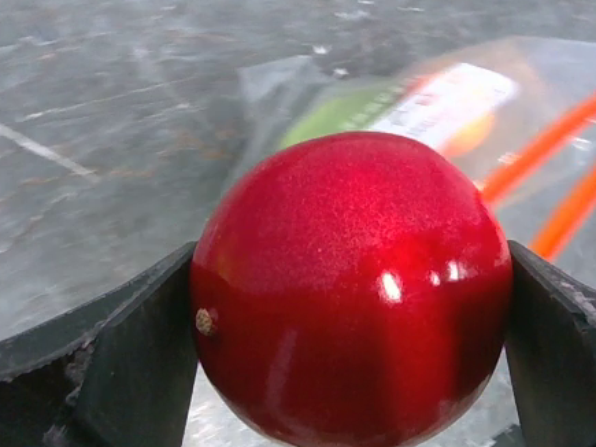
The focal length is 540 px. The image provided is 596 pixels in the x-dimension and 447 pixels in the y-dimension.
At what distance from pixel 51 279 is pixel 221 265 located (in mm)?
248

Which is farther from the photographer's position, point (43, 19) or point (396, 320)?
point (43, 19)

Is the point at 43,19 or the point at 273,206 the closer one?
the point at 273,206

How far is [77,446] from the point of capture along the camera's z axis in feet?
0.264

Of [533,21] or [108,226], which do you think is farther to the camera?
[533,21]

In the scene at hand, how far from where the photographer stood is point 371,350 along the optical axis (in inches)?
4.03

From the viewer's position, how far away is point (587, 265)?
1.951 feet

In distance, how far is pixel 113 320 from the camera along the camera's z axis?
9.5 cm

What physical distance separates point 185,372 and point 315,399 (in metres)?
0.035

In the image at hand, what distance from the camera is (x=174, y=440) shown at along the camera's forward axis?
11.9 centimetres

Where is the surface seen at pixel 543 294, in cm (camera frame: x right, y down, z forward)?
(4.8, 1.4, 10.1)

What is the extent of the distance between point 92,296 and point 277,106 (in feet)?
0.598

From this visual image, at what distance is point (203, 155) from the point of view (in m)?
0.373

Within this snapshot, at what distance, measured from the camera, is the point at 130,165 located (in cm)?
35.0

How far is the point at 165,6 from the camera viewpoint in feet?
1.204

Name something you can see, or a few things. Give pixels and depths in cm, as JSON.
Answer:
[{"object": "glossy red fruit", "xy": [352, 251], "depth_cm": 10.2}]

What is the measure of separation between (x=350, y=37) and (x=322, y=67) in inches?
1.70

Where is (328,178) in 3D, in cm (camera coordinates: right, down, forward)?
(0.6, -0.9, 11.0)
